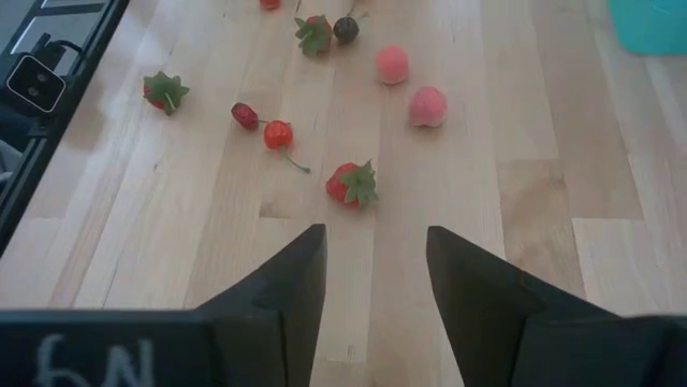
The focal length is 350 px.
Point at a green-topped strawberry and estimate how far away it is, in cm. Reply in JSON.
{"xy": [163, 89], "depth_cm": 32.6}
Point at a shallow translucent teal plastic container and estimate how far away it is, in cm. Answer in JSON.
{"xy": [649, 20], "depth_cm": 27.3}
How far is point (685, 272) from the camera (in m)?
0.223
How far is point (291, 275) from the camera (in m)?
0.072
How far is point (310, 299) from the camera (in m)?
0.088
